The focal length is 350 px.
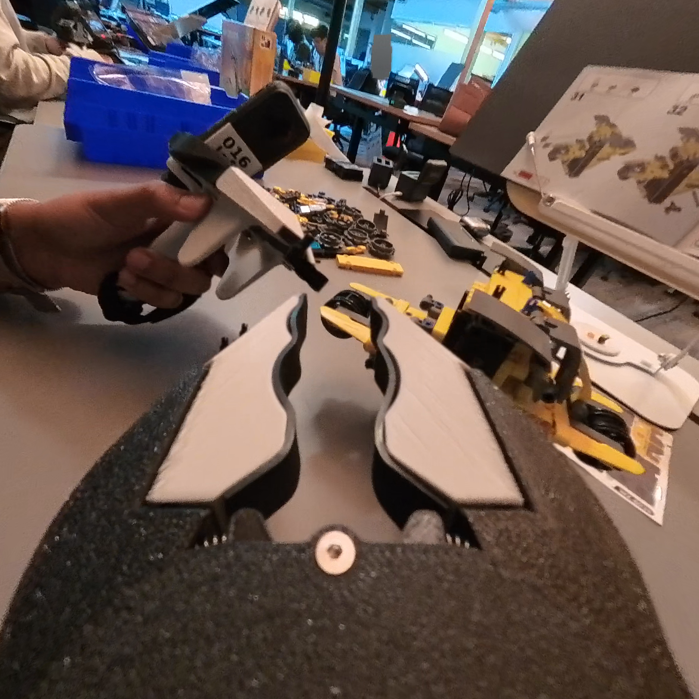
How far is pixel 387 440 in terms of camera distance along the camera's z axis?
0.248ft

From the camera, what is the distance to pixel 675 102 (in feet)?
0.970

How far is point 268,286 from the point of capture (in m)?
0.360

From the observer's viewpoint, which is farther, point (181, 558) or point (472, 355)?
point (472, 355)

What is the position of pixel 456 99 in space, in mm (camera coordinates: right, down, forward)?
(633, -1491, 1988)

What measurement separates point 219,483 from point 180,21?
2.646 meters

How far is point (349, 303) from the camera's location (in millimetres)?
236

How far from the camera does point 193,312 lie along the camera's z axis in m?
0.297

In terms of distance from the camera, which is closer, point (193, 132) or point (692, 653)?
point (692, 653)

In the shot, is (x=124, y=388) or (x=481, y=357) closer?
(x=481, y=357)

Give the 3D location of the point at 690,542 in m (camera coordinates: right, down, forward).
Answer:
(0.235, 0.132, 0.251)

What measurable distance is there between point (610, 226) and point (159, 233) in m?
0.376

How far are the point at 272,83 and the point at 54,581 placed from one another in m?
0.298

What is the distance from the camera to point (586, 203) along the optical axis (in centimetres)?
33.2

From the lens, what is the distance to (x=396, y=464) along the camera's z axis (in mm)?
72

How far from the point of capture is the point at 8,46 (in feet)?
2.359

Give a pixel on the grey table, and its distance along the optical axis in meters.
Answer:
(63,389), 0.214 meters

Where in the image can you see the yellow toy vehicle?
(512, 347)

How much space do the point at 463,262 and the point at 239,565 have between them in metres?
0.567
